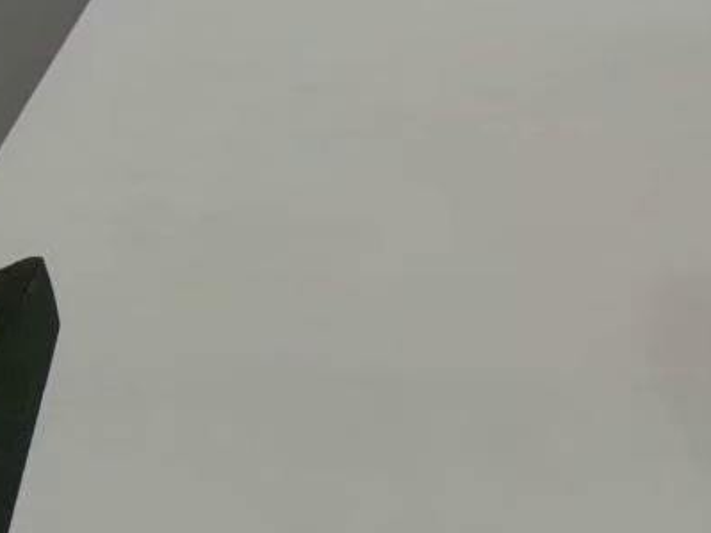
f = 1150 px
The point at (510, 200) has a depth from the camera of 50.1 centimetres.
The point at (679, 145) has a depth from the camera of 53.8 centimetres.
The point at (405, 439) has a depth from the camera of 38.7 centimetres.
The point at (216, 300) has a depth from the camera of 44.5 centimetres.
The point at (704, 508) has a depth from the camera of 36.2 centimetres.
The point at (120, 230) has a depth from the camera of 48.1 centimetres.
